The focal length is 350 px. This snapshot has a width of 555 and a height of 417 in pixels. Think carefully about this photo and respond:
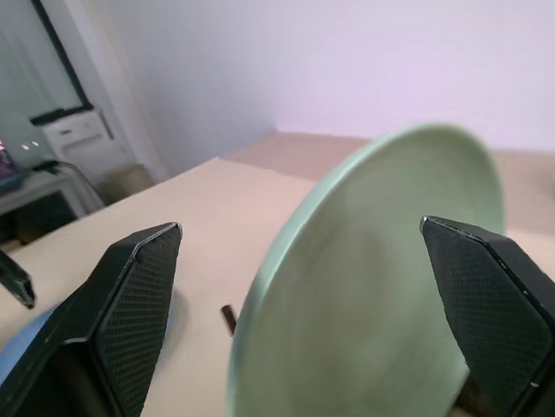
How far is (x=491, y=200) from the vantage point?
169mm

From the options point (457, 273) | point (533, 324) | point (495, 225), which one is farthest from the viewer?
point (495, 225)

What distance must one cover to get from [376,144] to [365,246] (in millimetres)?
40

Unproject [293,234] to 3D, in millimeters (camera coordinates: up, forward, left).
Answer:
(-7, 98, -4)

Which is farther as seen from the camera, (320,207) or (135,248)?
(320,207)

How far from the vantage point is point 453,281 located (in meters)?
0.086

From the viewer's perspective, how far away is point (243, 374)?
0.097m

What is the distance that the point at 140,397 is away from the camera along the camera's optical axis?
70 millimetres

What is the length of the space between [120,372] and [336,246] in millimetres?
81

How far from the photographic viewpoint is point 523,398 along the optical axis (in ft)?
0.207

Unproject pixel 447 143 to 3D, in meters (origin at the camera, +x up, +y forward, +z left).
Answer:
(0.026, 0.142, -0.069)

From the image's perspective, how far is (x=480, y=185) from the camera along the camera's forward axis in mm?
161

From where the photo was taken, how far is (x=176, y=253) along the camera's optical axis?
0.311ft

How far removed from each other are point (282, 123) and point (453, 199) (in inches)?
31.06

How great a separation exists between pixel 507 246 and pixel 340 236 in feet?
0.188

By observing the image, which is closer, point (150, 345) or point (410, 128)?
point (150, 345)

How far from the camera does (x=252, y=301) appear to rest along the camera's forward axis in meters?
0.095

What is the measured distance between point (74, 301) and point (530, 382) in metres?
0.082

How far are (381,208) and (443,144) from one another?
3.7 cm

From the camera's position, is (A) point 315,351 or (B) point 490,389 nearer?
(B) point 490,389

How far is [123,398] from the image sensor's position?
0.064m

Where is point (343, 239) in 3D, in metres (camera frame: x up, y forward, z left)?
(-0.011, 0.127, -0.024)

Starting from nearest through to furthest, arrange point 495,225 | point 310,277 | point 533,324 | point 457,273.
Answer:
point 533,324, point 457,273, point 310,277, point 495,225
